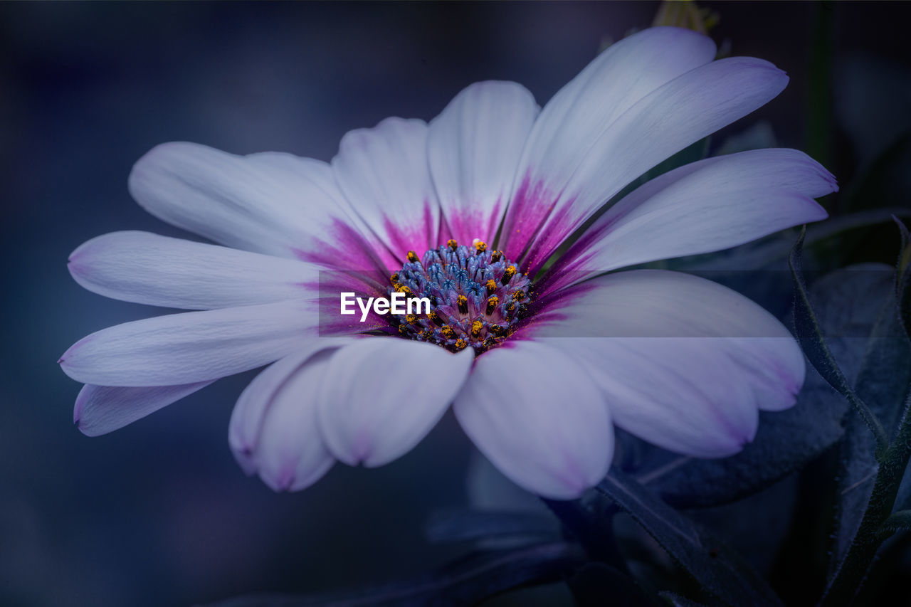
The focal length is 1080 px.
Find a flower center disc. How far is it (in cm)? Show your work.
Pixel: (461, 295)
Edge pixels: (388, 292), (530, 299)
Size in pixels = √((530 - 388)² + (299 - 292)²) = 142 px
Actual size ≈ 1.4 cm
Depth = focal length × actual size / size in pixels = 1080 × 1.4 / 142 = 10.6 cm
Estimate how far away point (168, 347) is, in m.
0.085
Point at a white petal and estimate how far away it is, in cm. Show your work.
Pixel: (653, 139)
Edge pixels: (507, 252), (761, 60)
Size in pixels = √((761 - 507)² + (252 - 60)²) = 318 px
Actual size ≈ 2.7 cm
Depth = focal length × actual size / size in pixels = 1080 × 2.7 / 318 = 9.2 cm
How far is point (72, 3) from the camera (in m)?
0.137
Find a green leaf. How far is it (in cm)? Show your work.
Pixel: (820, 346)
Edge pixels: (791, 252), (880, 450)
Size in pixels = √((880 - 791)² + (450 - 252)²) = 217 px
Actual size ≈ 1.6 cm
Depth = focal length × actual size / size in pixels = 1080 × 1.6 / 217 = 8.0 cm
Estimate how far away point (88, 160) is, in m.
0.131
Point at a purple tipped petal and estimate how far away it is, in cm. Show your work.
Pixel: (702, 210)
Edge pixels: (559, 265), (827, 171)
Size in pixels = √((827 - 559)² + (265 - 171)²) = 284 px
Actual size ≈ 2.2 cm
Depth = focal length × actual size / size in pixels = 1080 × 2.2 / 284 = 8.4 cm
